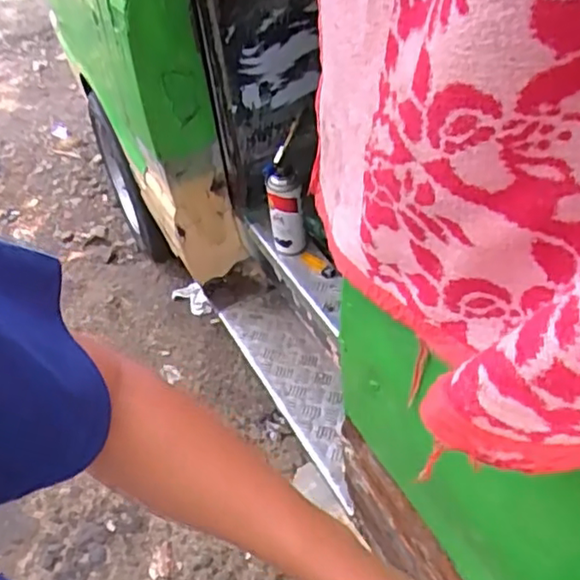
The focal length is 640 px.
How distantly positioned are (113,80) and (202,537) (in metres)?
1.00

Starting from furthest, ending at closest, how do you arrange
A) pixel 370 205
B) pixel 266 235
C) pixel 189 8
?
pixel 266 235 → pixel 189 8 → pixel 370 205

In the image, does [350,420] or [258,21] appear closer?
[350,420]

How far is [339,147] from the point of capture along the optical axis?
0.60 metres

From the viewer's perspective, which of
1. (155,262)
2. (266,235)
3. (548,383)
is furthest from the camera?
(155,262)

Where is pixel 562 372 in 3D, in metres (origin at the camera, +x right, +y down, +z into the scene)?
(0.122, 0.037, 0.290)

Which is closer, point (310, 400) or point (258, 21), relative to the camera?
point (258, 21)

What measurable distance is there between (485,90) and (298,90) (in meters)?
0.93

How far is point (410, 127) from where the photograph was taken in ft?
1.37

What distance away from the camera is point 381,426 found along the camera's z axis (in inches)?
28.55

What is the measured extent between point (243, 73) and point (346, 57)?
0.70 m

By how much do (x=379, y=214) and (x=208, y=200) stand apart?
2.816ft

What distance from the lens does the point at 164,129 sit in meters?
1.20

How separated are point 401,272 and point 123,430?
250 millimetres

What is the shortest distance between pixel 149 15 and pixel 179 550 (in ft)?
3.42

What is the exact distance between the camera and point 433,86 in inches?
14.59

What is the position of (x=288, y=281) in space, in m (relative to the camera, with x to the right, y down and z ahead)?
(-0.003, -0.016, 1.216)

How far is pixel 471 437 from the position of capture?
0.35m

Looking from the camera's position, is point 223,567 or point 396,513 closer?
point 396,513

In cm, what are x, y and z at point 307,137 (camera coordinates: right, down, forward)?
(3.3, -29.6, 124.6)

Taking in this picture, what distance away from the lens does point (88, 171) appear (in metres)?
2.21

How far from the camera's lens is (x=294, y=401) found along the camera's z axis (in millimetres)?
1307

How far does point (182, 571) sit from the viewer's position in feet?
4.29
